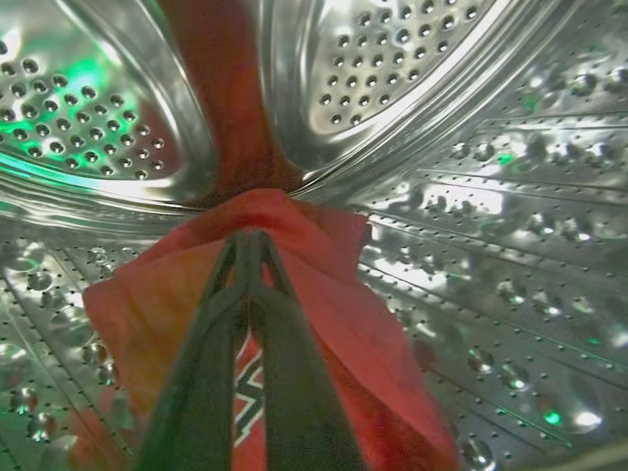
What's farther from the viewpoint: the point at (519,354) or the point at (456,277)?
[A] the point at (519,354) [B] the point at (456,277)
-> B
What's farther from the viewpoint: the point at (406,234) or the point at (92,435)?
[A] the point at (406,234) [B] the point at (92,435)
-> A
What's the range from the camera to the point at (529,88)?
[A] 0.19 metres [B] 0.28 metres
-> B
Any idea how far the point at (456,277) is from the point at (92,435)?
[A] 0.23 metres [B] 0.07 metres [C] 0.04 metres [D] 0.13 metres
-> A
